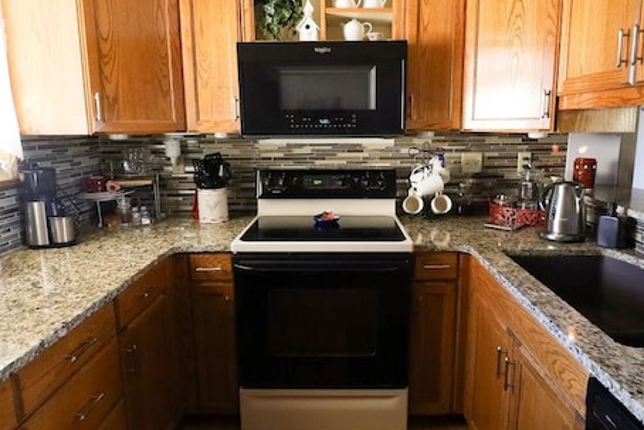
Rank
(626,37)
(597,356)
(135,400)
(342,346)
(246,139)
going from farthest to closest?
(246,139)
(342,346)
(135,400)
(626,37)
(597,356)

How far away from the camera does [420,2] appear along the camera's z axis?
179 cm

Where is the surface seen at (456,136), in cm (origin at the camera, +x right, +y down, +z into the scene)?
(70, -41, 218)

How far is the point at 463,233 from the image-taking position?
6.19ft

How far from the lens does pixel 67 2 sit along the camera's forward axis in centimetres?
155

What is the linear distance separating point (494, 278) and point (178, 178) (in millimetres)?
1636

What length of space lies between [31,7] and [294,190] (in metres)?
1.28

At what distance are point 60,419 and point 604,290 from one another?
1771 mm

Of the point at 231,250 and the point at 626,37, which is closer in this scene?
the point at 626,37

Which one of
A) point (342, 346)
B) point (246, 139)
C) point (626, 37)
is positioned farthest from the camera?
point (246, 139)

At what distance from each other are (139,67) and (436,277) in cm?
151

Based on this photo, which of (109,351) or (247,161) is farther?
(247,161)

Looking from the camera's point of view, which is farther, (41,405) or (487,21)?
(487,21)

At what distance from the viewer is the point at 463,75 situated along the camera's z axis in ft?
6.09

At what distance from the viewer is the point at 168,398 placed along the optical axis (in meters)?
1.82

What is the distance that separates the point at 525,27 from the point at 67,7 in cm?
177

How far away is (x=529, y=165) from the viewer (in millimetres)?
2185

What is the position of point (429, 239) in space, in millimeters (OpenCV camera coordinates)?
(455, 98, 1808)

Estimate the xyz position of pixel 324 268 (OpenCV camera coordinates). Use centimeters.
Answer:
(1, 21, 171)

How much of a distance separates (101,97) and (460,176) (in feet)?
5.62

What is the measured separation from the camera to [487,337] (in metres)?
1.59

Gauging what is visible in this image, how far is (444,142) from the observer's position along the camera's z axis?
7.22 feet

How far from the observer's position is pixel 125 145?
2.24 m
